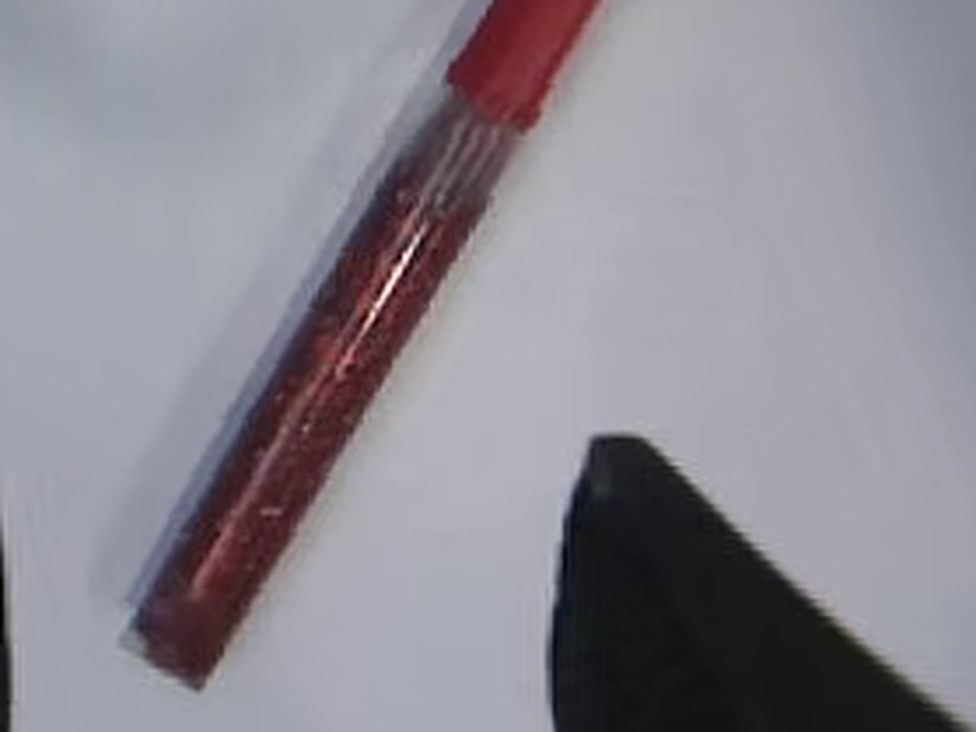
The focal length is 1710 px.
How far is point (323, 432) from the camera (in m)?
0.239
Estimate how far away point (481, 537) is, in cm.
25.2
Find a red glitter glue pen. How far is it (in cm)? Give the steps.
Location: (285, 443)
Opposite edges: (341, 250), (428, 301)
Size in pixels = √((428 - 341)² + (301 - 250)²) = 101 px
True size ≈ 1.4 cm
Depth = focal length · true size / size in pixels = 1710 · 1.4 / 101 = 23.7 cm
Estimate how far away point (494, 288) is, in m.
0.243
